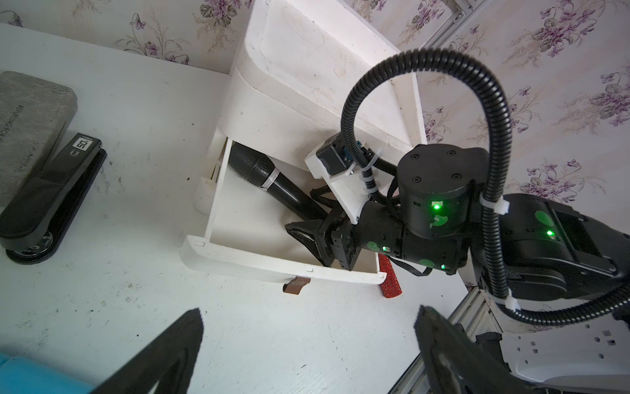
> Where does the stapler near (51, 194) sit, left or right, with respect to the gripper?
Left.
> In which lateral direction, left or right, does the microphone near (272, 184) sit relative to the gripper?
Left.
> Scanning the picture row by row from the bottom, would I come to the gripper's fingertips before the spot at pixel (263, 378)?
No.
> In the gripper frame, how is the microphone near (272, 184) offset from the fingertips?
Left 2.1 inches, then down 1.5 inches, then forward 8.4 inches.
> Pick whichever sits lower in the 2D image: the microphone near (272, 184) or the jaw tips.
The jaw tips.
